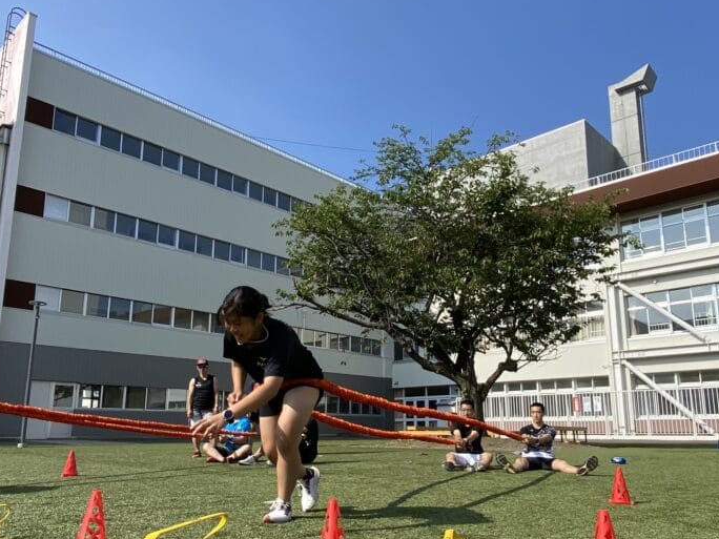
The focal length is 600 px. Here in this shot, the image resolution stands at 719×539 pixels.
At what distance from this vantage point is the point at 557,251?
14.5 meters

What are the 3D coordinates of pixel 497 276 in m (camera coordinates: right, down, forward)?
(3.31, 0.22, 14.05)

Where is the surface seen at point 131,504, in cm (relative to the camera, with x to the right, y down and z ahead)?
(-185, 194, 482)

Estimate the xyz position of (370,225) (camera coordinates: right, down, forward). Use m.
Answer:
(0.32, -1.07, 15.41)

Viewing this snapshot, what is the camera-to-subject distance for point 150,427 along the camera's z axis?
462 centimetres

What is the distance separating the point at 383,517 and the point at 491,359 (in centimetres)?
2428

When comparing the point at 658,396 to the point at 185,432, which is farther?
the point at 658,396

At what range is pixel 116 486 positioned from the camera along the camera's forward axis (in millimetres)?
6092

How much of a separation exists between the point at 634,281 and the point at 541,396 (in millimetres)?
6255

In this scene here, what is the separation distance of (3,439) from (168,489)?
1538 cm

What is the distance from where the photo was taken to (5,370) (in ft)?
63.1

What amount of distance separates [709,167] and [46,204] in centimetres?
2414

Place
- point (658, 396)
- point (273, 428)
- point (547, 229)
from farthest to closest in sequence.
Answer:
point (658, 396)
point (547, 229)
point (273, 428)

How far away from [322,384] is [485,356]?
24674 millimetres

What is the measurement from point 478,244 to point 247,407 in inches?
475

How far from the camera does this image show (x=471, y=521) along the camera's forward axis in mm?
3948

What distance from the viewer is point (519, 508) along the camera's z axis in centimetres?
456

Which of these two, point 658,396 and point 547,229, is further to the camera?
point 658,396

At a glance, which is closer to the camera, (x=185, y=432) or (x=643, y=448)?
(x=185, y=432)

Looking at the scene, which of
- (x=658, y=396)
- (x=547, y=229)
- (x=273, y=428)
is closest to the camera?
(x=273, y=428)

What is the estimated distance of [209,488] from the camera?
19.1 ft

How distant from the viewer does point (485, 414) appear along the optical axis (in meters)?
21.1

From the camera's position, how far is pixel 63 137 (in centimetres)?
2222
